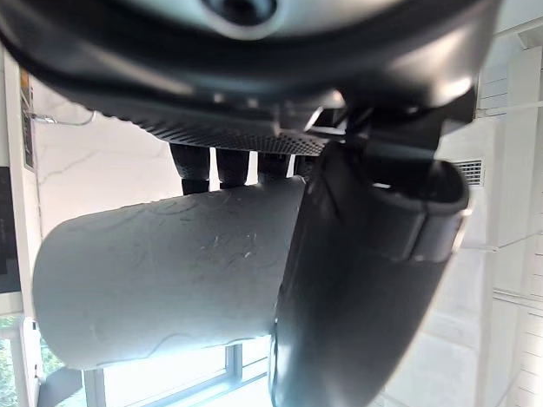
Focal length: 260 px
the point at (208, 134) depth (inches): 2.9
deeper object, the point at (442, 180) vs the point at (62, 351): point at (62, 351)
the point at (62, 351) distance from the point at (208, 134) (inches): 4.0
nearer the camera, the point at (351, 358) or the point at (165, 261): point at (351, 358)
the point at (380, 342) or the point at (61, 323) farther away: point at (61, 323)
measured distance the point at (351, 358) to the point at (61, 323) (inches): 4.1
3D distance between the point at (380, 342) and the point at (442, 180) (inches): 1.6
